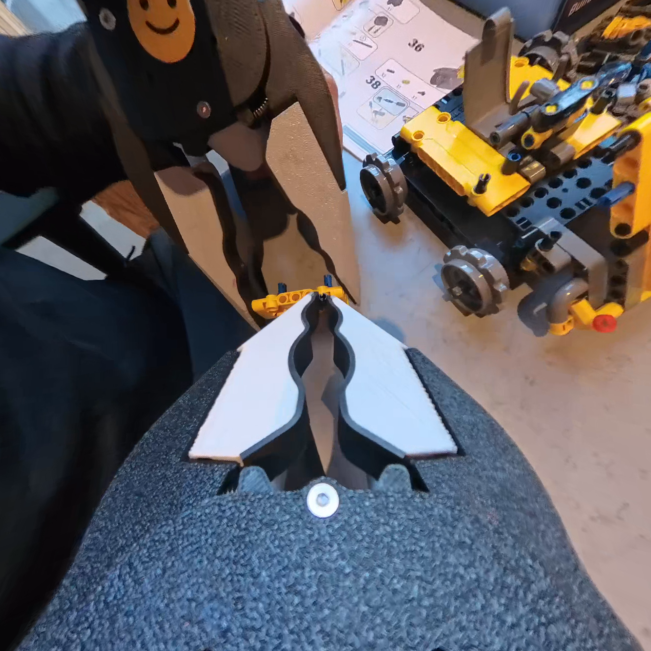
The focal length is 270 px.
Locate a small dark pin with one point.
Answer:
[322,298]

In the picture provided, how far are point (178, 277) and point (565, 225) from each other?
0.336 meters

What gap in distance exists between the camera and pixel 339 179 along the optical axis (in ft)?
0.424

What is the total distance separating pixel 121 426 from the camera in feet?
0.660

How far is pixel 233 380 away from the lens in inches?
3.28

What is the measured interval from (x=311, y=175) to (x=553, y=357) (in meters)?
0.153

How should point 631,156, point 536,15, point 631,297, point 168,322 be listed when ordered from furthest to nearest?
point 168,322, point 536,15, point 631,297, point 631,156

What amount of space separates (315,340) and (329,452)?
0.067 metres

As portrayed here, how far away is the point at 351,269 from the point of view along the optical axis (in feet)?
0.500

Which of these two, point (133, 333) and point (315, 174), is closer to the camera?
point (315, 174)

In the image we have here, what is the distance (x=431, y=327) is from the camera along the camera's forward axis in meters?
0.161

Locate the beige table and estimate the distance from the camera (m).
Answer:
(536, 407), 0.138 m

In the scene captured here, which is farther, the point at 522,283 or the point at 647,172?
the point at 522,283

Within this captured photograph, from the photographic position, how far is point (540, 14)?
7.03 inches

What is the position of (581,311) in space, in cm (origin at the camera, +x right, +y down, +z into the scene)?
(11.4, -0.6, 12.1)

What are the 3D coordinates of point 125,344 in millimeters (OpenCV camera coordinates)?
(-169, 16, 232)

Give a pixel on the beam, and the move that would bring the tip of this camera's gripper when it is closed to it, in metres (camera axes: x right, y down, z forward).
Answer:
(281,300), offset (-0.026, -0.001, 0.011)

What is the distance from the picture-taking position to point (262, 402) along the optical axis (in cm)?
7.6

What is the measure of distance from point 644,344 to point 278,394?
17.9cm

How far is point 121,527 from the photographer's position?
0.051 m

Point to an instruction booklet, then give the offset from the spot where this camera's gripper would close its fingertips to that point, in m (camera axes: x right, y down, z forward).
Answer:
[387,70], offset (0.049, -0.187, 0.063)
